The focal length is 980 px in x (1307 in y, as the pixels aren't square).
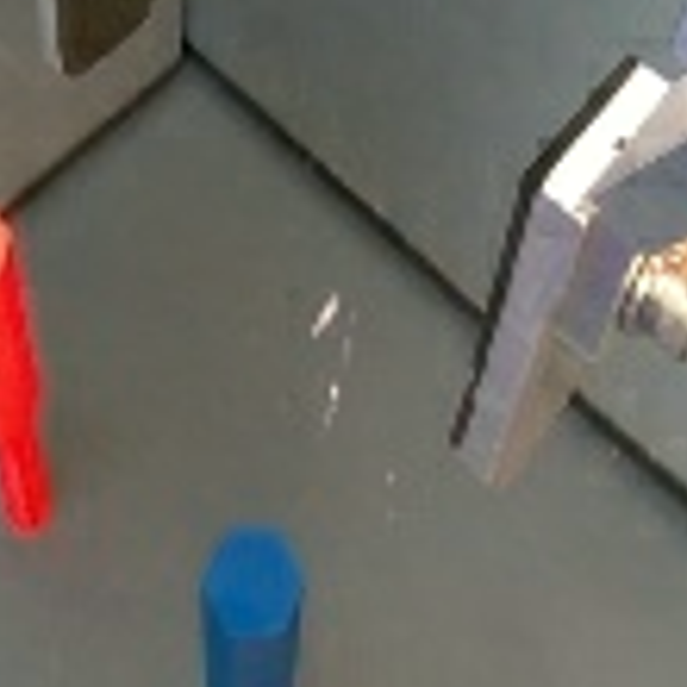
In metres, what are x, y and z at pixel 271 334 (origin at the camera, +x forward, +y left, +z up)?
(0.374, 0.028, 0.002)

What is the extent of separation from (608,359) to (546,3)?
9.7 cm

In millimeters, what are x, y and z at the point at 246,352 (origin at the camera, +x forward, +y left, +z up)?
(368, 37, -3)

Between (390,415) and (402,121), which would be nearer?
(390,415)

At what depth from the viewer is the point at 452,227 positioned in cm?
38.8

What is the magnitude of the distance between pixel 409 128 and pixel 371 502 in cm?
11.7

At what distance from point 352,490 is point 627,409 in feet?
0.327

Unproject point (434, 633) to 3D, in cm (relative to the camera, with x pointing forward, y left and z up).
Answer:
(32.1, -2.9, -7.1)

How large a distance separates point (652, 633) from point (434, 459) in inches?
3.26

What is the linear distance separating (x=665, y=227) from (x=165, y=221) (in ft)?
1.015

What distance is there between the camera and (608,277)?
11.2 centimetres

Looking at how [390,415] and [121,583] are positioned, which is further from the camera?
[390,415]

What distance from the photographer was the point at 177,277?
382mm

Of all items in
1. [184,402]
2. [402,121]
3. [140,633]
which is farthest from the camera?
[402,121]

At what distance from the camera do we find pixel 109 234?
390mm

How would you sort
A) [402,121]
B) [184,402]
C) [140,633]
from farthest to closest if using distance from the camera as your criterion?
[402,121], [184,402], [140,633]

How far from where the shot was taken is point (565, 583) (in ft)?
1.099

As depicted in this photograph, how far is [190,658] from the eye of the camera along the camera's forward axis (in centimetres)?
30.7

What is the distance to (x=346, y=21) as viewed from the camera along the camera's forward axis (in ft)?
1.309

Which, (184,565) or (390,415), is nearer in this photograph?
(184,565)

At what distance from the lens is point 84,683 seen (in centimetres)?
29.9

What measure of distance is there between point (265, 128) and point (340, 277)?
71 mm

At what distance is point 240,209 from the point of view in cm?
40.4
